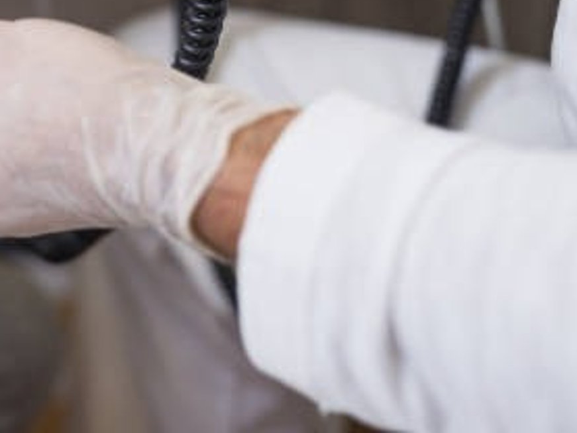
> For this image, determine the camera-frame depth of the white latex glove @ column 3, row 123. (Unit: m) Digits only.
0.721
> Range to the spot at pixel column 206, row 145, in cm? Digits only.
69.5
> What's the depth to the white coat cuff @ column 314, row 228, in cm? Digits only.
67.1
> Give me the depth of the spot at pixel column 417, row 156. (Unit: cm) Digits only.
67.5
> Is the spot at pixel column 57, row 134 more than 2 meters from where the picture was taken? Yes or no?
No.
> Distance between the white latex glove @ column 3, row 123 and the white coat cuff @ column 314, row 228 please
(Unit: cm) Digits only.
12.4
